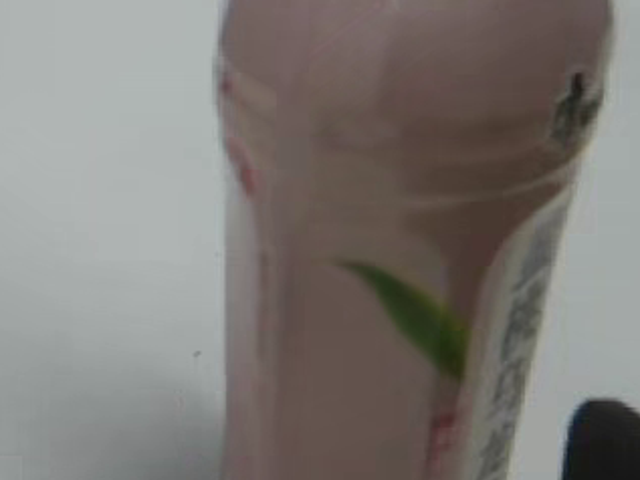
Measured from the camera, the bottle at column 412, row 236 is 6 inches away.
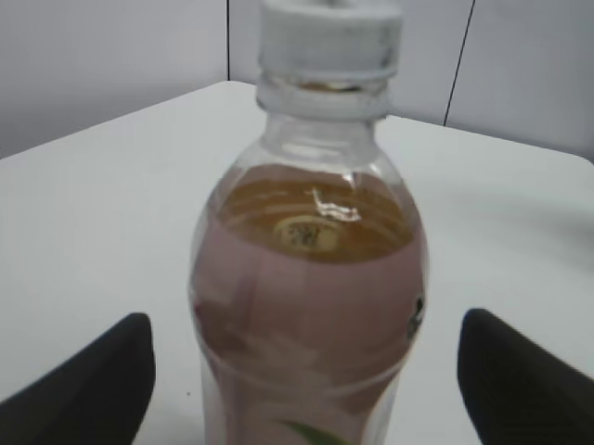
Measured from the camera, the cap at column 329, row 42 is 26 inches away.
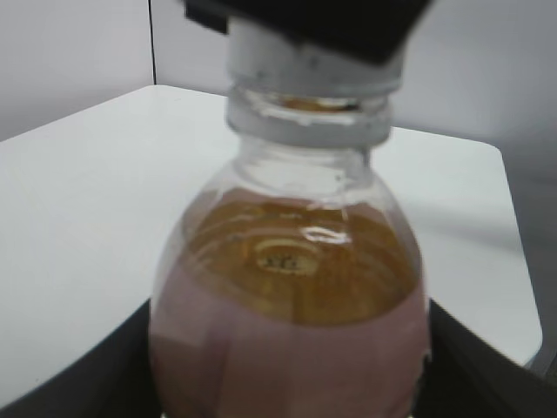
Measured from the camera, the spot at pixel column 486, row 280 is 13 inches away.
